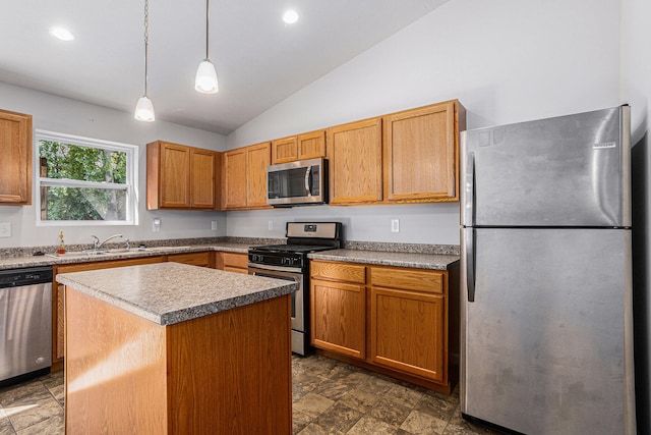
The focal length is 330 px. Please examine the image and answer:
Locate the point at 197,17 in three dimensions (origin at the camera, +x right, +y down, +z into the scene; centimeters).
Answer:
(-100, -156, 259)

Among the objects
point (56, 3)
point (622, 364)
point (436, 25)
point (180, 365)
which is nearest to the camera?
point (180, 365)

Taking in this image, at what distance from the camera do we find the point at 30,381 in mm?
2615

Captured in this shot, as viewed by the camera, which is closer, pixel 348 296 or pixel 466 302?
pixel 466 302

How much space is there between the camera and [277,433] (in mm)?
1400

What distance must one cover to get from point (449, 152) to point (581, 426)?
1.82 meters

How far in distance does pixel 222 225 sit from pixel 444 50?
3.57 metres

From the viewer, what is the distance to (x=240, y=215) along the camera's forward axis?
4676 mm

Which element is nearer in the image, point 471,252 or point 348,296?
point 471,252

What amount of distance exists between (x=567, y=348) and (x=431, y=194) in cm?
134

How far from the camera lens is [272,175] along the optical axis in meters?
3.74

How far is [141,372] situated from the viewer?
119 centimetres

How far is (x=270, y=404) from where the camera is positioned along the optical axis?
4.49 ft

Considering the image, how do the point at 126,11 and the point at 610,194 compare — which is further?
the point at 126,11

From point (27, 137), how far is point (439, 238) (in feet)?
12.1

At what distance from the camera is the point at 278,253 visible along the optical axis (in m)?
3.20

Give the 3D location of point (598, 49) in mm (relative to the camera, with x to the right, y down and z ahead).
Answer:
(1908, -1172, 2311)

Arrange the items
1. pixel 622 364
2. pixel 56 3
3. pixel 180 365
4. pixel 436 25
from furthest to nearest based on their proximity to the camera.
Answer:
pixel 436 25
pixel 56 3
pixel 622 364
pixel 180 365

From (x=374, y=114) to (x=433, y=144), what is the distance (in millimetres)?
907

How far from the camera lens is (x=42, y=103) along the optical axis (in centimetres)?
320

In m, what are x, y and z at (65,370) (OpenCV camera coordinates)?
(-1.39, 0.82, 1.77)

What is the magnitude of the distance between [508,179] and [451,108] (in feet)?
3.02

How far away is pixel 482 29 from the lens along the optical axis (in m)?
2.75
